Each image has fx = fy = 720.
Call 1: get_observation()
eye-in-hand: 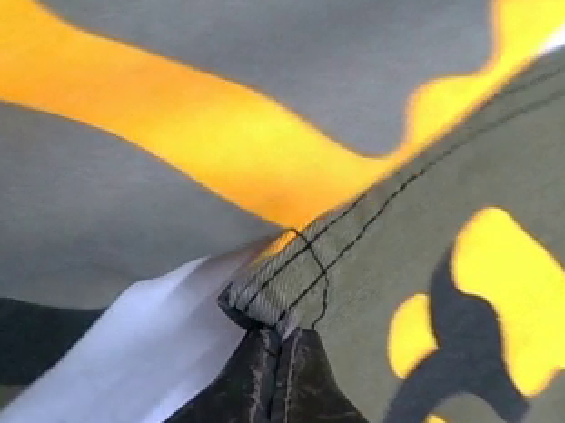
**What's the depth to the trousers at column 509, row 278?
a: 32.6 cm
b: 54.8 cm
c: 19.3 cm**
c

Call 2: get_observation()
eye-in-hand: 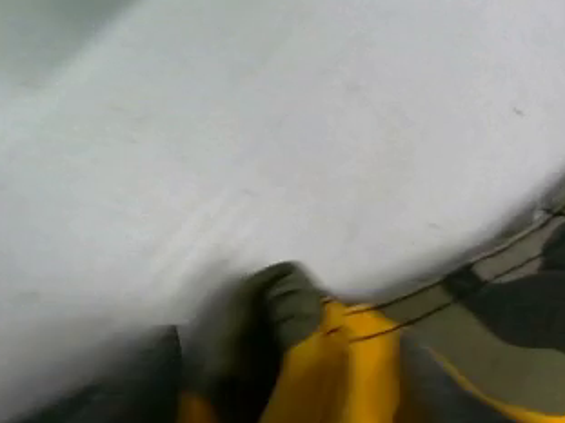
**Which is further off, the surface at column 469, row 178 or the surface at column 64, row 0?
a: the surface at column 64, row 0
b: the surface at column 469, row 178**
b

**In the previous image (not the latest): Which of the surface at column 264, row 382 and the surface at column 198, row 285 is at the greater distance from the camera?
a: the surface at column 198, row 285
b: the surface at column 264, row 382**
a

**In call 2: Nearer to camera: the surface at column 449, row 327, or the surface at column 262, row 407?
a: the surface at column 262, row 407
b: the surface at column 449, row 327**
a

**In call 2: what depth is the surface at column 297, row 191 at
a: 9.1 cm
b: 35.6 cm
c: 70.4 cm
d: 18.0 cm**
d

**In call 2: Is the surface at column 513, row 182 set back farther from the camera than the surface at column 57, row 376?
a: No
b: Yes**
b

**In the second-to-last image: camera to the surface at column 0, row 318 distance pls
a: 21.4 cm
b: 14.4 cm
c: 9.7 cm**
b

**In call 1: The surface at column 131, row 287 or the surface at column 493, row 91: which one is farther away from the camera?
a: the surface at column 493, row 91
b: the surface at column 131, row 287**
a

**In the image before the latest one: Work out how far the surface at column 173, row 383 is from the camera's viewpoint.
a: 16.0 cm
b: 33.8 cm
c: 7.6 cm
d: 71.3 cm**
a

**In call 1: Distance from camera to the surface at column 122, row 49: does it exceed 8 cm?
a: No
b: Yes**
b

